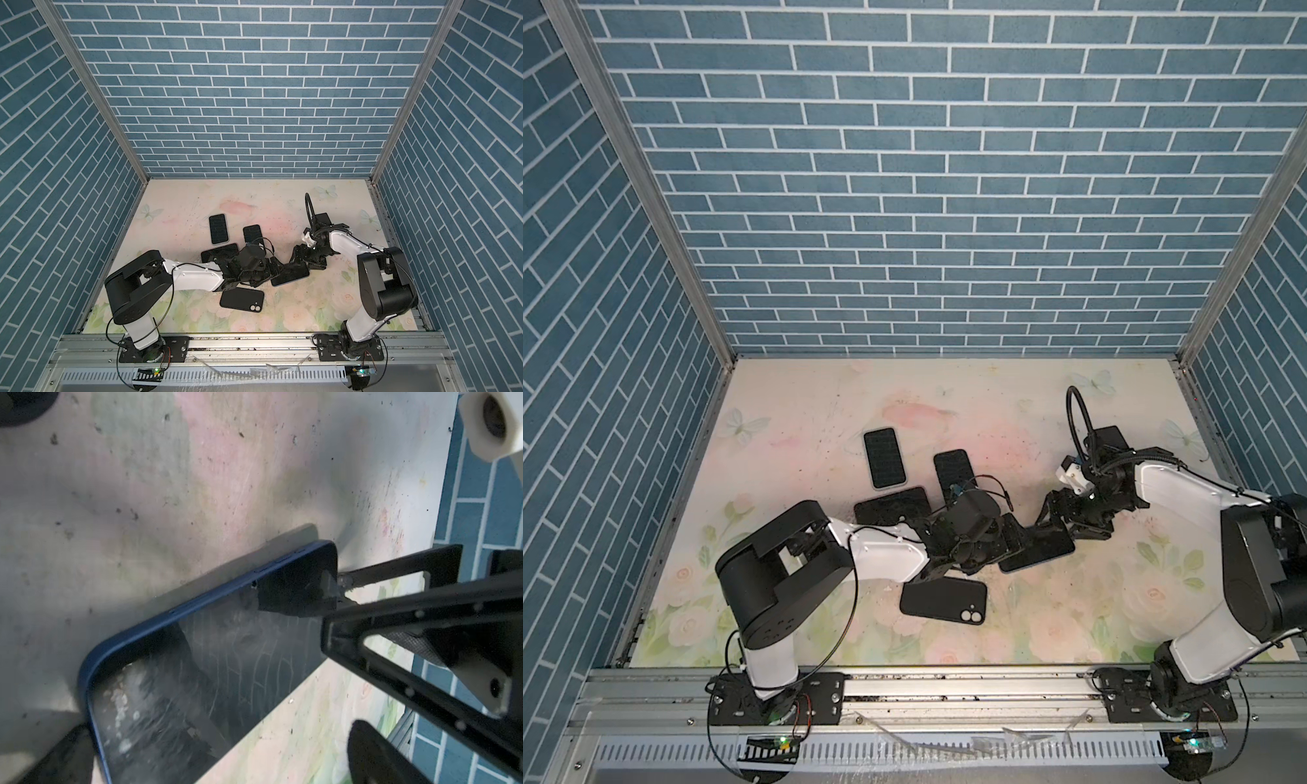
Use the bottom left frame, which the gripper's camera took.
> How far do the fingertips need to slide left or right to match up with the phone near (209,671)?
0.3 cm left
> Camera-to-phone near (209,671) range?
12.9 cm
